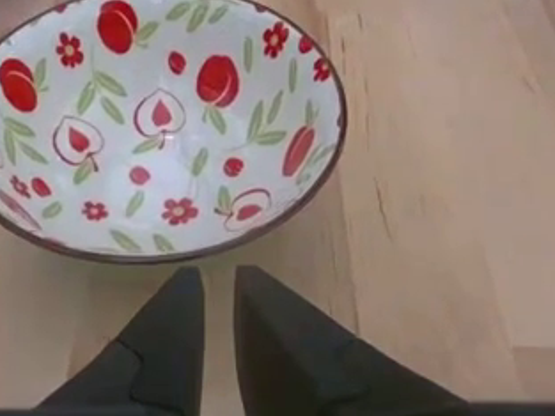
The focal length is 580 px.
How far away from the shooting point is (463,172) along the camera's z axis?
0.795 ft

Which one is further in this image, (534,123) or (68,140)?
(534,123)

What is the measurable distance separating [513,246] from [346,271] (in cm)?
6.1

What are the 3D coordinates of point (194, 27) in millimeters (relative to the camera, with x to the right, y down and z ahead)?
(-31, -67, 210)

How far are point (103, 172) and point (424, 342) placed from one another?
0.411 feet

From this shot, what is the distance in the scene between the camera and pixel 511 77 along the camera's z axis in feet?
0.920

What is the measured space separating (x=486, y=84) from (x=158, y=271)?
0.562 ft

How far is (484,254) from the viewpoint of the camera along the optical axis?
0.220m

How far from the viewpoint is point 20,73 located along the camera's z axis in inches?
7.48

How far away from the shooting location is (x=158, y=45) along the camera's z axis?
0.214 metres

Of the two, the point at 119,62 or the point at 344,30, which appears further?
the point at 344,30

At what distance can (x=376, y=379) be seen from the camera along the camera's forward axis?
69 mm

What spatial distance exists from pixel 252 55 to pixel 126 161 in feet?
0.202

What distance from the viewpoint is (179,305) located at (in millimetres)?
85

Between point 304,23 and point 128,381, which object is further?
point 304,23

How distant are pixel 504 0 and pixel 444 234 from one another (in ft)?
0.520

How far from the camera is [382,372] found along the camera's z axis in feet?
0.232

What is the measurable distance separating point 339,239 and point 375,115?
6.8cm

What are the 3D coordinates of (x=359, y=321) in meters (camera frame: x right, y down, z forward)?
(0.025, 0.037, 0.198)

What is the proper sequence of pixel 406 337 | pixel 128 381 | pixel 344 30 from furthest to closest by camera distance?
pixel 344 30
pixel 406 337
pixel 128 381

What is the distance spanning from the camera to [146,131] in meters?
0.222

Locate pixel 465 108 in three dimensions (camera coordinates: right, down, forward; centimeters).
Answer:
(7.8, -4.3, 26.5)

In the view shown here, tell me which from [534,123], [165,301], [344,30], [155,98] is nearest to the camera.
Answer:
[165,301]
